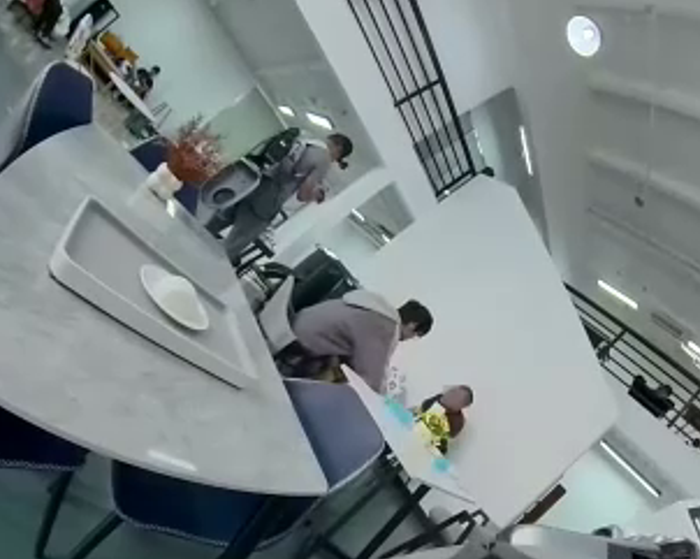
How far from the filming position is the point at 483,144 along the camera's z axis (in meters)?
5.373

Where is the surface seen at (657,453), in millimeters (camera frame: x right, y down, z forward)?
(3634, 2007, 2768)

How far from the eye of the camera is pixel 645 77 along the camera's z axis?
3391mm

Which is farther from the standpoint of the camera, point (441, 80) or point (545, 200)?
point (545, 200)

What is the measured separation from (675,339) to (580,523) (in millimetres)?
4034

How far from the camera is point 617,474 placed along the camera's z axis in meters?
3.003

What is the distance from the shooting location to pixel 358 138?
16.112 feet

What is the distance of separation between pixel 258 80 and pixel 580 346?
21.548 feet

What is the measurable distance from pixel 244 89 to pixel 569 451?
23.104 feet

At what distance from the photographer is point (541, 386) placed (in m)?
2.610

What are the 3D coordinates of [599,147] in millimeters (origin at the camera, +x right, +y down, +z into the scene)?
(3758, -2405, 4767)

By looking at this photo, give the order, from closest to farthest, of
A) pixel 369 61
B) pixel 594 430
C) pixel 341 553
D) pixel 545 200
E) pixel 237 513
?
pixel 237 513 → pixel 341 553 → pixel 594 430 → pixel 369 61 → pixel 545 200

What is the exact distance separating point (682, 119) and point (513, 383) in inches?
165.16

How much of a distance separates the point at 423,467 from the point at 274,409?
817 millimetres

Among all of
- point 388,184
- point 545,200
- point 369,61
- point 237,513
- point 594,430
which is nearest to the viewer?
point 237,513

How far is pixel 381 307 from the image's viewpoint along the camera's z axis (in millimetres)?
1850

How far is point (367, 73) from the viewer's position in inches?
167.74

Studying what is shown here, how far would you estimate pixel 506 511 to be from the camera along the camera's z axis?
2.101 m

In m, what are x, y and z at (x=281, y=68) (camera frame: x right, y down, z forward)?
(-1.146, -3.117, 5.360)

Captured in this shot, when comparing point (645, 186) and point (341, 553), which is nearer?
point (341, 553)

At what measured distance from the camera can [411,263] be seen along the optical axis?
4.015 m

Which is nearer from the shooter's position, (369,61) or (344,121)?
(369,61)

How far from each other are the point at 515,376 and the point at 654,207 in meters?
4.118
